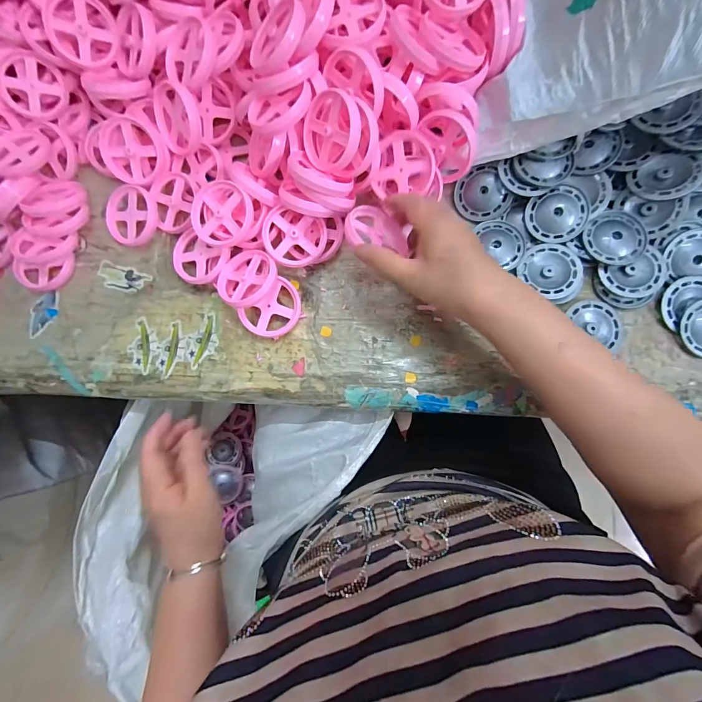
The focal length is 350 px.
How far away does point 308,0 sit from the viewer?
1.050ft

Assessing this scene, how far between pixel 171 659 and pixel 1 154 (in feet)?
1.796

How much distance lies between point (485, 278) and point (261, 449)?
1.026ft

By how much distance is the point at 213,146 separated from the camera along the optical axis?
396mm

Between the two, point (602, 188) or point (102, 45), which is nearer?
point (602, 188)

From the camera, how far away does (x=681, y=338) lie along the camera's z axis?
0.342m

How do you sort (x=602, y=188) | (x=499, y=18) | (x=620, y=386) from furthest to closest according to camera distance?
(x=602, y=188)
(x=499, y=18)
(x=620, y=386)

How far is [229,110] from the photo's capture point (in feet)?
1.276

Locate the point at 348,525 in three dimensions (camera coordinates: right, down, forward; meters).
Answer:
(-0.002, 0.151, 0.306)

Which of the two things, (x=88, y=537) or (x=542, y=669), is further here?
(x=88, y=537)

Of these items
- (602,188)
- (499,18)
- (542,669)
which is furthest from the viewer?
(602,188)

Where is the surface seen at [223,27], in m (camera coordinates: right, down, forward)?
(-0.132, -0.337, 0.366)

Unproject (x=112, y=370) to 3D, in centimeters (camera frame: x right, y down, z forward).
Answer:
(-26.3, 2.1, 38.9)

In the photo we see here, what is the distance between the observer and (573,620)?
17.2cm

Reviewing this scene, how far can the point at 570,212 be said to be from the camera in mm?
349

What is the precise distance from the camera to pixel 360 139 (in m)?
0.315

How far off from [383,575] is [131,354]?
342 millimetres

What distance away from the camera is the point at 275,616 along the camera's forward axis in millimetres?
225

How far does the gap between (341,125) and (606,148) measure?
0.256 meters

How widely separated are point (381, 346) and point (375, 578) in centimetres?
20.7

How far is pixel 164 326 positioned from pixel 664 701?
17.67 inches

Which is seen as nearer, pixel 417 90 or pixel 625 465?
pixel 625 465

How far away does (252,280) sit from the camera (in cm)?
36.1
